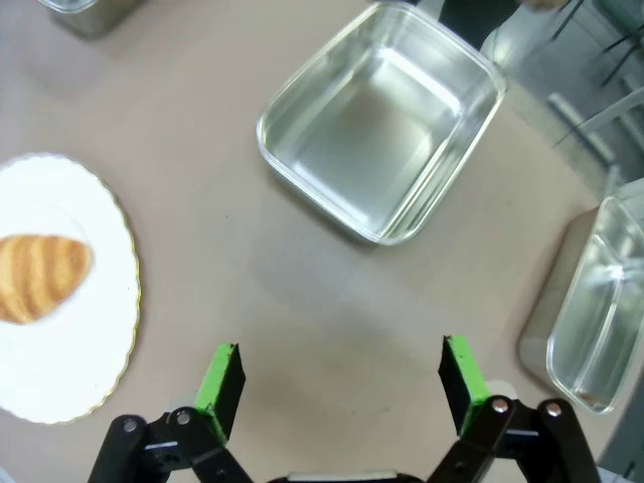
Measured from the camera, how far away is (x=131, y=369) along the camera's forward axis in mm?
240

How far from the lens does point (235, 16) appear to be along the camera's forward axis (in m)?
0.289

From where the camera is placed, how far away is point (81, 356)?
22.6 cm

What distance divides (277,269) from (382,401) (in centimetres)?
13.1

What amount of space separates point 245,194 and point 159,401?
0.567 ft

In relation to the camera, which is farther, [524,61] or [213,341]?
[524,61]

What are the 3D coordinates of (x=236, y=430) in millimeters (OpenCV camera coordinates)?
(-64, 136, 246)

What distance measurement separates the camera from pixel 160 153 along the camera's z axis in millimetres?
265

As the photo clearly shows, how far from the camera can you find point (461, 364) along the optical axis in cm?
11.3

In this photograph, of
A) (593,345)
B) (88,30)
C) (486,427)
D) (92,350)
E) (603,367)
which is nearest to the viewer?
(486,427)

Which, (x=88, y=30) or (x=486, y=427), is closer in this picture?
(x=486, y=427)

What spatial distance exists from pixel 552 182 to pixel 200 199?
32.9cm

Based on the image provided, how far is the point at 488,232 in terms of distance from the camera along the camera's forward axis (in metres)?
0.293

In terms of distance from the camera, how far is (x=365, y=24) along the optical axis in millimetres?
249

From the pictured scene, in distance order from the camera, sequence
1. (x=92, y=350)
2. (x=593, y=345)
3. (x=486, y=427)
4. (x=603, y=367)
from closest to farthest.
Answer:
(x=486, y=427)
(x=92, y=350)
(x=603, y=367)
(x=593, y=345)

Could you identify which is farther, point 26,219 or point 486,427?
point 26,219

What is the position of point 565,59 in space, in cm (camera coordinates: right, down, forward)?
(133.8, -104.3, 149.3)

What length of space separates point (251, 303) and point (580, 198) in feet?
1.123

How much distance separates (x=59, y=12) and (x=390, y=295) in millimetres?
400

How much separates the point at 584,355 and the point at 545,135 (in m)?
1.455

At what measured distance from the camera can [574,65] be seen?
1.499 m

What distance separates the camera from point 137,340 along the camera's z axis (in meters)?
0.244

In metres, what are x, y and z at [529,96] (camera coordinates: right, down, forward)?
(0.965, -0.711, 1.399)
